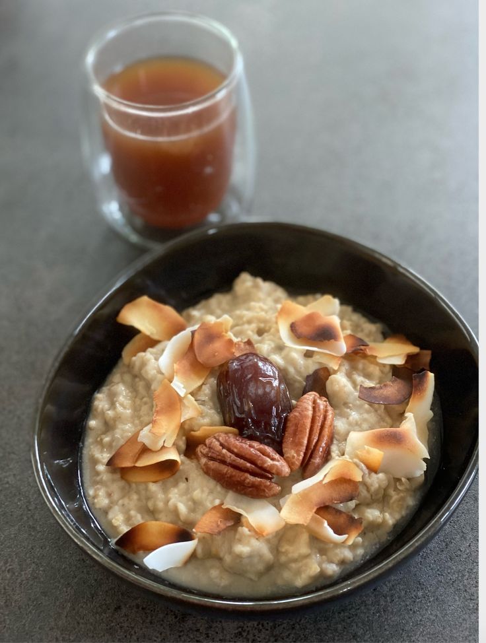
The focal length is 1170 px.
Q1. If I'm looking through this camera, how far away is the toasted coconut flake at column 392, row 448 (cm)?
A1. About 38.3 cm

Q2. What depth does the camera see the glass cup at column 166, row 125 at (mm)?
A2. About 461 mm

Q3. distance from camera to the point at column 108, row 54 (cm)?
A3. About 48.7 cm

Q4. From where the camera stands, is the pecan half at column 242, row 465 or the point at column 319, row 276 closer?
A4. The pecan half at column 242, row 465

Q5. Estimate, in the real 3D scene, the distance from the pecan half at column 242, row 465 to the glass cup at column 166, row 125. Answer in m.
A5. About 0.150 m

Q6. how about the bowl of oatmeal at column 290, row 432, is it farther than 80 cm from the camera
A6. Nope

